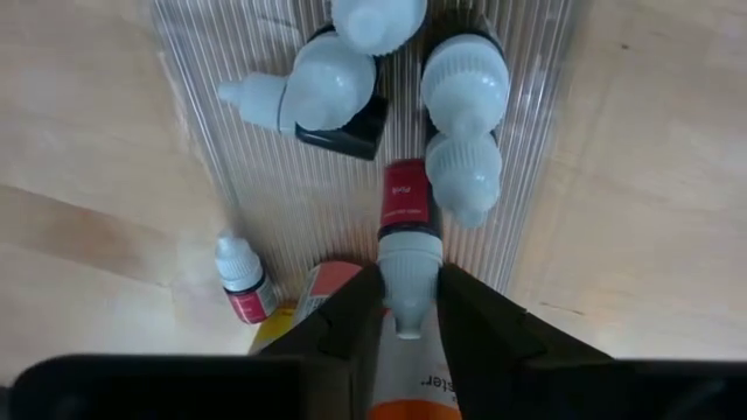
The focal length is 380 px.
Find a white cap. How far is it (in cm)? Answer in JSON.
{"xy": [462, 159], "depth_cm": 9.3}
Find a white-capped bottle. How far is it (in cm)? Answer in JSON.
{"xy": [358, 25], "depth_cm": 7.4}
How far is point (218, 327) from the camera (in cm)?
22.6
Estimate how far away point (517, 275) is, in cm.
16.0
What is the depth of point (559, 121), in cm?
11.7
